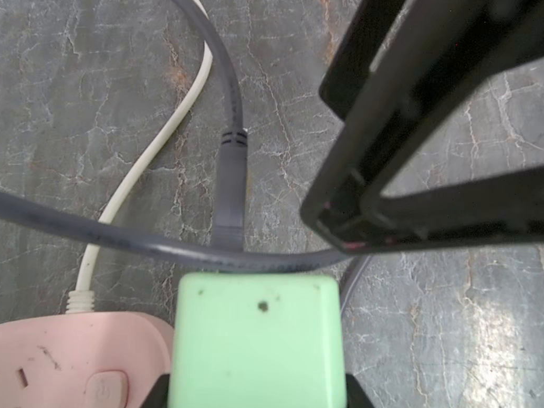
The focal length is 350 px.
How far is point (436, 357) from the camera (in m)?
0.165
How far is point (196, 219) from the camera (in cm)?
19.3
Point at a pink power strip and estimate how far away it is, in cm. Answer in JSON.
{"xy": [51, 382], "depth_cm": 13.6}
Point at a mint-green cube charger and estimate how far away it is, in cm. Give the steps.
Position in the image: (258, 395)
Edges: (169, 388), (345, 388)
Span in the image = 345 − 169 = 176 px
Real span ≈ 3.8 cm
Depth = focal length × real span ÷ span in the image = 350 × 3.8 ÷ 176 = 7.6 cm
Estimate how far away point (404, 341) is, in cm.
16.8
